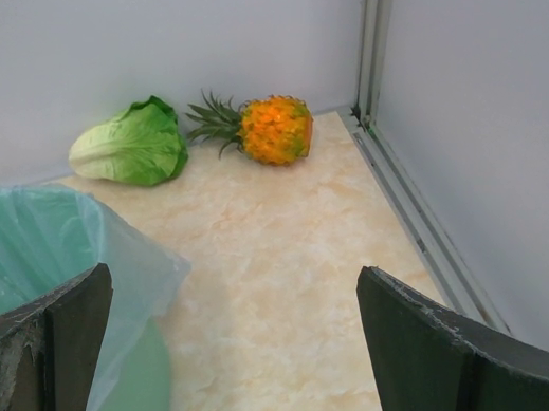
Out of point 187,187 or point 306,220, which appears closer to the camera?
point 306,220

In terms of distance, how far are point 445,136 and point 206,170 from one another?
0.349 metres

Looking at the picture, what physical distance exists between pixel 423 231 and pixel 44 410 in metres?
0.610

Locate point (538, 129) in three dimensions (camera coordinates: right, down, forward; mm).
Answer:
(256, -74, 460)

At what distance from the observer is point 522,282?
0.542 meters

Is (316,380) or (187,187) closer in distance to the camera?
(316,380)

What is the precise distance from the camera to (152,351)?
44.1 centimetres

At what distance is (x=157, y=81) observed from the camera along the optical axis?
0.681 metres

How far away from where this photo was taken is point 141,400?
0.404m

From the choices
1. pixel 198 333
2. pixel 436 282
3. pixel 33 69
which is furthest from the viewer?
pixel 33 69

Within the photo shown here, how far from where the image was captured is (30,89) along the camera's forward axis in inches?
24.88

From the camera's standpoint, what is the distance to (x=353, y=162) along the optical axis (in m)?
0.710

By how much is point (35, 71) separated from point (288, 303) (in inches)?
18.45

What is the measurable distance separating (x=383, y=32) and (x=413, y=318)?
2.215 ft

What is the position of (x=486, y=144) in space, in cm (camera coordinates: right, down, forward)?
(24.3, -7.0, 54.3)

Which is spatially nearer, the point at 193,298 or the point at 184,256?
the point at 193,298

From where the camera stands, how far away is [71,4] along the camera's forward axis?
0.572 m

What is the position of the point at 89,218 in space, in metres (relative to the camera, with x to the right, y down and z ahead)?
(-0.139, 0.010, 0.334)

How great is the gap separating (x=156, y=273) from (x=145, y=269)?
0.016 metres

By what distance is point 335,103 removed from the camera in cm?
80.6

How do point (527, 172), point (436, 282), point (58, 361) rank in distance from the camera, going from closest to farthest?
point (58, 361) → point (527, 172) → point (436, 282)

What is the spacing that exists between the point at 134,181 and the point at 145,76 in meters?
0.157

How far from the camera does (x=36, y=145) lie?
69.8cm
